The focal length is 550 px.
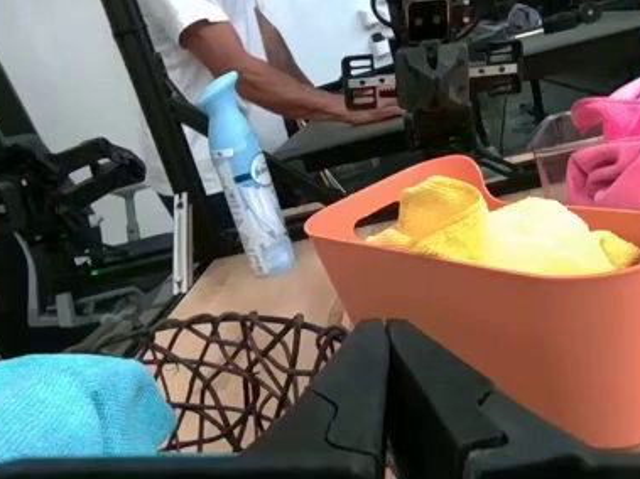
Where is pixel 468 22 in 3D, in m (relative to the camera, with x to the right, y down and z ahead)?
(0.157, -0.229, 0.577)

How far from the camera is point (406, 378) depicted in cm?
8.2

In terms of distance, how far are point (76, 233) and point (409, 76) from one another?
611mm

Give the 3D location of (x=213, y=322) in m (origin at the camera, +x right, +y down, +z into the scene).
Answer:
(-0.066, 0.053, 0.344)

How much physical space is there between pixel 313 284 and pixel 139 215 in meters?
2.338

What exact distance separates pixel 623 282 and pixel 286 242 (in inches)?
19.99

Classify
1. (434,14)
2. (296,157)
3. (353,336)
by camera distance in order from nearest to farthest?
(353,336) < (434,14) < (296,157)

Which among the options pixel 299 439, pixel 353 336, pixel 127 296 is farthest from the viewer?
pixel 127 296

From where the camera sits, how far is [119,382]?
26.4 centimetres

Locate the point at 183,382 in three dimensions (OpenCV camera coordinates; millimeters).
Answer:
(-126, 132, 504)

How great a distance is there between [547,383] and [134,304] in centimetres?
62.0

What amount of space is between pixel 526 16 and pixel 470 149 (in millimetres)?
811

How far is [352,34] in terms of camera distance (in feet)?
10.689

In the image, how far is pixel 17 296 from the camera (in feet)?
7.358

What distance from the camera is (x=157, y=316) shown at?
2.278 feet

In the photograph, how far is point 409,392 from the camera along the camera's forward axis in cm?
8.0

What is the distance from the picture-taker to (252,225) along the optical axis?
2.246ft

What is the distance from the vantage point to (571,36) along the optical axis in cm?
106.5

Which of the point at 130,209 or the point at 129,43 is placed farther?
the point at 130,209

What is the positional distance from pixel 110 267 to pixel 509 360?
76.9 cm

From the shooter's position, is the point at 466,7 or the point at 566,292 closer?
the point at 566,292

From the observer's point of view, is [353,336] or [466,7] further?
[466,7]

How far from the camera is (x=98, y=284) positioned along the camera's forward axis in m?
0.919
